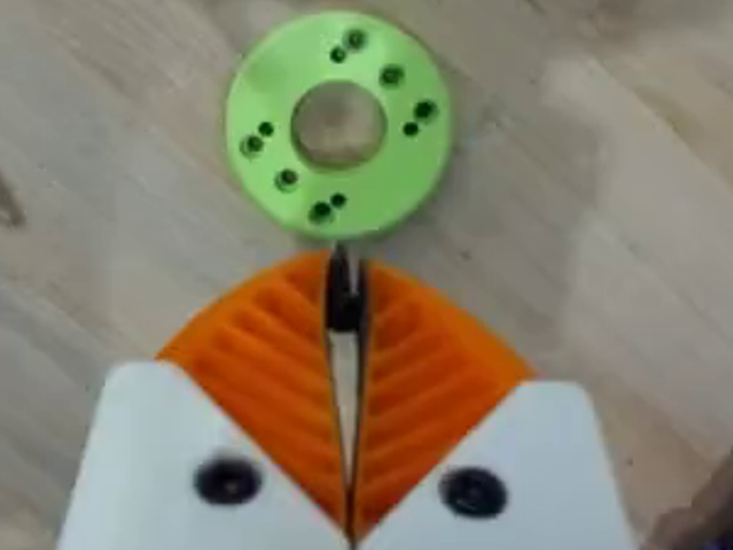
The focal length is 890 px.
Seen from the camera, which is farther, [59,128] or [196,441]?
[59,128]

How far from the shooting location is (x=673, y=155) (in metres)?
0.374

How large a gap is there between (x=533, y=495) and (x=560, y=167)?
259 mm

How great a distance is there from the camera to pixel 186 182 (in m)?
0.370

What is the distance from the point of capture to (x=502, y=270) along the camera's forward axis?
38.7 centimetres

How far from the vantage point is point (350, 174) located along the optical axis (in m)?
0.353

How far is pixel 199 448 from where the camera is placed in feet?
0.471

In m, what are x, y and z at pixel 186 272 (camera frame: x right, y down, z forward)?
(-0.077, -0.001, 0.382)

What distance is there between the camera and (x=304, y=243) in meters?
0.380

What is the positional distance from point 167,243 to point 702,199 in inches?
8.92

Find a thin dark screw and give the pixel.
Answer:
[340, 297]

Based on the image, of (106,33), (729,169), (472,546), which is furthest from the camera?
(729,169)

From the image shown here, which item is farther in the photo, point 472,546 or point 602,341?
point 602,341

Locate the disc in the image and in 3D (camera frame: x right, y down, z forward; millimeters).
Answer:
(338, 128), at (-12, -60, 363)

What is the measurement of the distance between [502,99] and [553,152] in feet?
0.103

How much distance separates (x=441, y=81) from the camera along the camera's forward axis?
34.3 centimetres

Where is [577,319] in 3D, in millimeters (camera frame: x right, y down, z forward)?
(92, 19, 395)

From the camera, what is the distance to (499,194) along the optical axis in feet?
1.235
